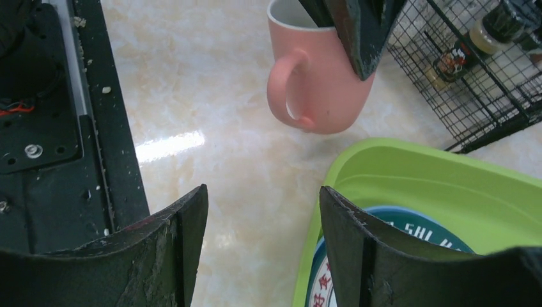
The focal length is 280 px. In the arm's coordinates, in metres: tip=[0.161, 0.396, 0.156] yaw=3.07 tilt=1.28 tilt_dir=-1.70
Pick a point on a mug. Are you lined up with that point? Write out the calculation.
Mug: pixel (315, 81)
Going straight down, the gripper lands at: (240, 230)
Gap right in the picture: about 0.036 m
Gap up in the picture: about 0.081 m
Picture right, in the arm's axes = (cos(yaw), sin(yaw)) = (cos(3.07), sin(3.07)) = (-0.997, 0.072)
Picture up, in the arm's axes = (-sin(yaw), cos(yaw)) = (-0.072, -0.997)
Move = gap right * picture right + gap up * picture up = 0.036 * (-0.997, 0.072) + 0.081 * (-0.072, -0.997) = (-0.042, -0.078) m
New position = tip + move = (0.161, 0.396) + (-0.042, -0.078) = (0.119, 0.318) m
Length of the move = sqrt((-0.042)^2 + (-0.078)^2) = 0.089 m
Lined up (within 0.02 m)? 0.089 >= 0.02, so no
